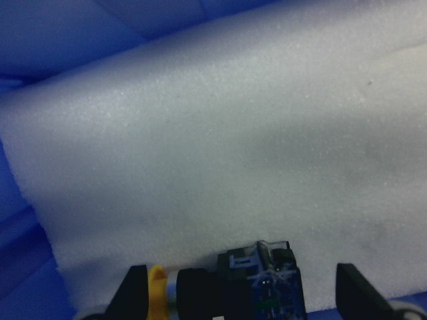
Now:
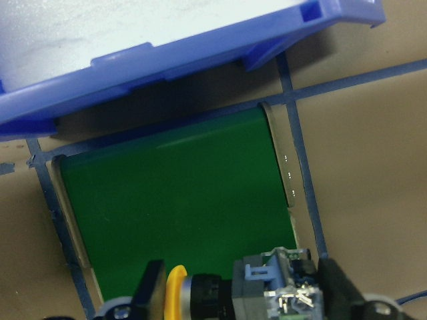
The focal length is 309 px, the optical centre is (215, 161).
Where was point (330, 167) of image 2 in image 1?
out of view
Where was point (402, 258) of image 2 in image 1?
out of view
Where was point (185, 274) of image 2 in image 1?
moved
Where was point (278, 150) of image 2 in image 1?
out of view
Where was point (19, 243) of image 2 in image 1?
out of view
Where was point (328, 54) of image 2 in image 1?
out of view
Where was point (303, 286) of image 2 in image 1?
moved
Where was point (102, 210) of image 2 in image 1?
out of view
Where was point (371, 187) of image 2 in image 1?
out of view
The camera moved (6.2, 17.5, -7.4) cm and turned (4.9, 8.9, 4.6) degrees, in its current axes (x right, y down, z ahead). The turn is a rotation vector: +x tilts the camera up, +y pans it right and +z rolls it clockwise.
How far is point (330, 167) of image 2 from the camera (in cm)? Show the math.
Same point in image 1: out of view, so can't triangulate
Depth by eye ≈ 31.0 cm
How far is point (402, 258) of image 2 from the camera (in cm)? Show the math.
Same point in image 1: out of view, so can't triangulate
Depth by eye ≈ 33.2 cm
